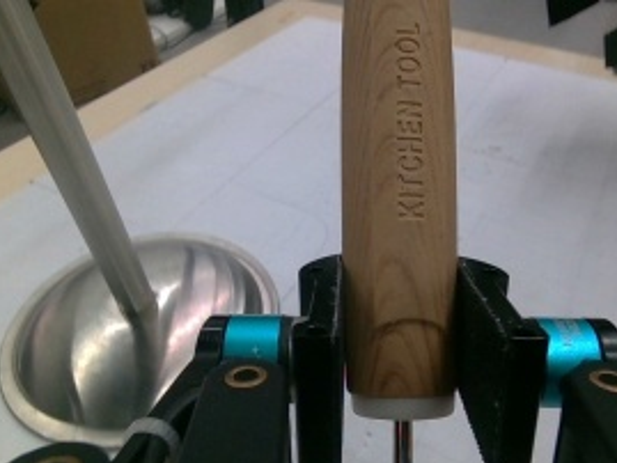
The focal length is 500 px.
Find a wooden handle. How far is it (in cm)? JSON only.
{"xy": [395, 76], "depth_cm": 8.2}
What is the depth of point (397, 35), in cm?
8.3
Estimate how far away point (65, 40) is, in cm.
164.4
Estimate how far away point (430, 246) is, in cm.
8.1
